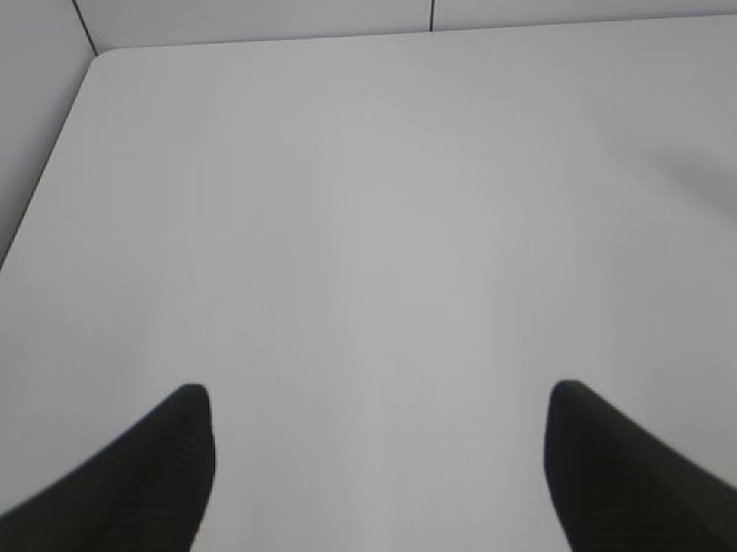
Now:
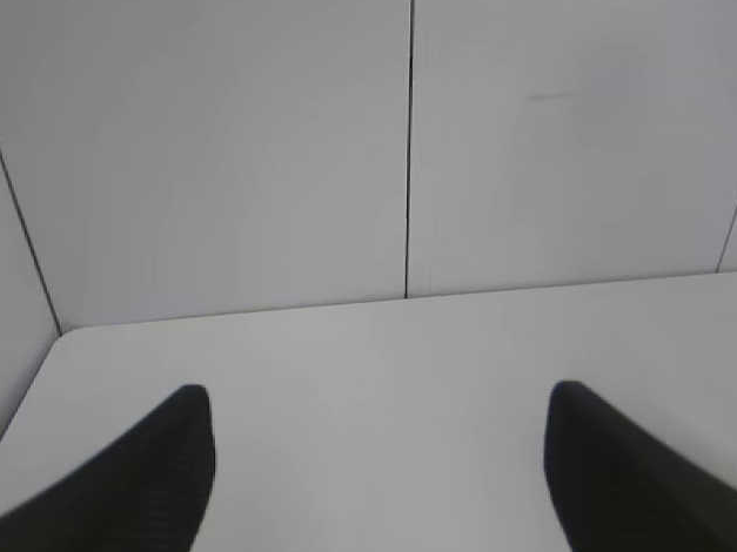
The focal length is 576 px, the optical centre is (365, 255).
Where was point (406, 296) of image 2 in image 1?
[431, 29]
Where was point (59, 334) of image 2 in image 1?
[94, 54]
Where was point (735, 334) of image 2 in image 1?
out of view
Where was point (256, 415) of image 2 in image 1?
[286, 126]
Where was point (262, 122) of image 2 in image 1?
out of view
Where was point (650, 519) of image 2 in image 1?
on the gripper
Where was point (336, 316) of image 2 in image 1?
[361, 46]
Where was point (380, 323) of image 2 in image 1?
[404, 53]
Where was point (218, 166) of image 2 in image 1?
out of view
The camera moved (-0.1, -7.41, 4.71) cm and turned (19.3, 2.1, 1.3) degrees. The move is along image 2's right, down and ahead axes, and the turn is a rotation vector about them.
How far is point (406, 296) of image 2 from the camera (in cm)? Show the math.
Match in image 1: (431, 29)
Lens distortion: small
Without the rotation = (431, 29) rotated by (-19.3, -2.1, -1.3) degrees = (403, 233)
Parallax in y = 233 - 296 = -63 px
Pixels from centre = 233 - 255 = -22 px
Depth = (focal length × move down - pixels from centre × move ahead) / parallax = (576 × (-7.41) - (-22) × 4.71) / (-63) = (-4268.16 - (-103.62)) / (-63) = -4164.54 / (-63) = 66.1 cm
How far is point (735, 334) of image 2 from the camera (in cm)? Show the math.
Match in image 1: out of view, so can't triangulate
Estimated depth ≈ 60.2 cm
